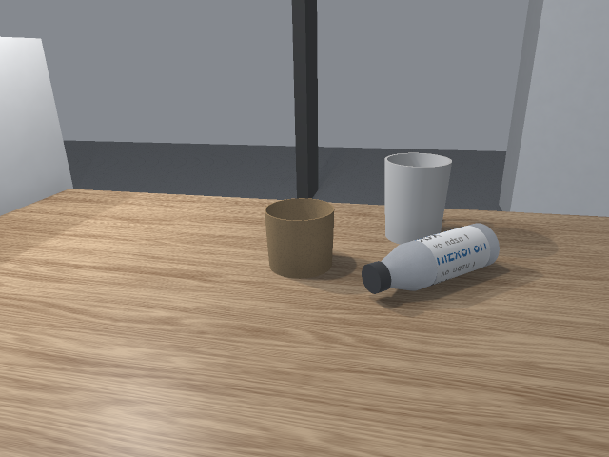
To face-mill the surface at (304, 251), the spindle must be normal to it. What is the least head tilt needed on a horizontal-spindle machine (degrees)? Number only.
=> 2
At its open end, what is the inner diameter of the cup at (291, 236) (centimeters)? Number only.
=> 7.6
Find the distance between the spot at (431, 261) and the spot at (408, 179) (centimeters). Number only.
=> 13.2
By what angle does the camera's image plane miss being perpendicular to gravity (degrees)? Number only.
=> 69
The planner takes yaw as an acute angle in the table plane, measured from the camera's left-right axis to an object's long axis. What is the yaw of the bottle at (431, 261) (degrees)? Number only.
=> 30
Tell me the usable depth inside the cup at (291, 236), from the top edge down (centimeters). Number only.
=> 6.0
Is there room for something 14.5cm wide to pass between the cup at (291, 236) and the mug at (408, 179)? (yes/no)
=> no
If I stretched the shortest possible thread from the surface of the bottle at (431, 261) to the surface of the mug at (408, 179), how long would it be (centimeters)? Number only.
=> 4.3
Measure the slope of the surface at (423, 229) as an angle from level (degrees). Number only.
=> 87
